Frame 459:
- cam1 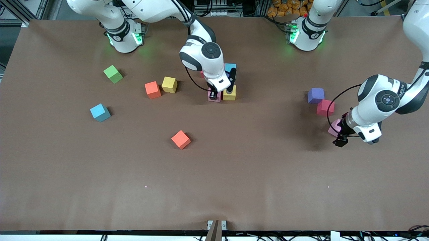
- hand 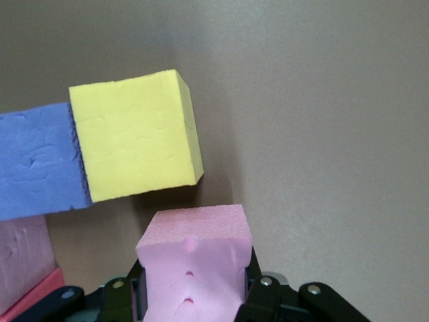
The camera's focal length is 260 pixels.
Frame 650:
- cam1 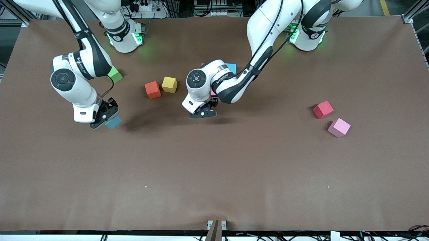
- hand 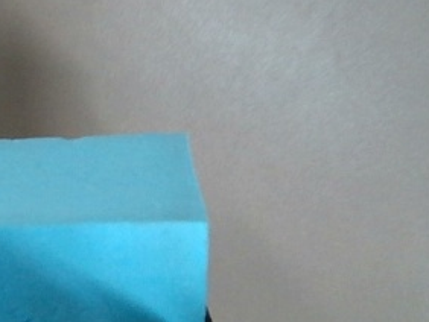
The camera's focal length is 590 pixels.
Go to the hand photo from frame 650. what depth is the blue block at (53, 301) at 11.5 centimeters
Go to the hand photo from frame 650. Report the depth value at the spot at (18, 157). 14.3 centimeters
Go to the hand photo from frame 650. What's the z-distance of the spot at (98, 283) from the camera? 11.5 centimeters
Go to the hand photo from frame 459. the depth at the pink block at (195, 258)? 13.3 centimeters
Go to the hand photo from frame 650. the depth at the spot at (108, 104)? 26.3 centimeters
